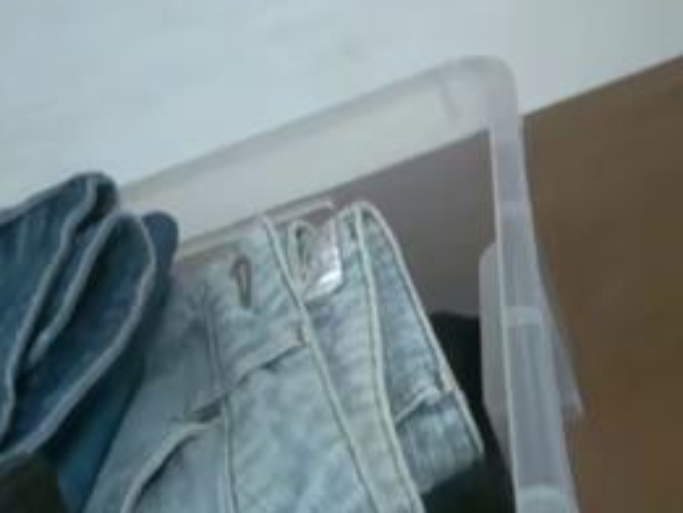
The depth of pixel <71, 365> is 31.0cm.
The distance from the camera to pixel <354, 252> is 33.5cm.
distance from pixel <35, 252> to pixel <354, 252> is roughly 13.1cm
Of pixel <459, 92> and pixel <184, 79>, the lower depth value goes to pixel <459, 92>.
From the viewpoint of this photo, pixel <35, 252> is 36.5cm away.
Pixel <3, 229> sits 41.1cm from the camera.
Pixel <3, 255> has a depth from the camera of 38.9cm.
The segment joining pixel <3, 229> and pixel <184, 79> has a length of 25.1cm.
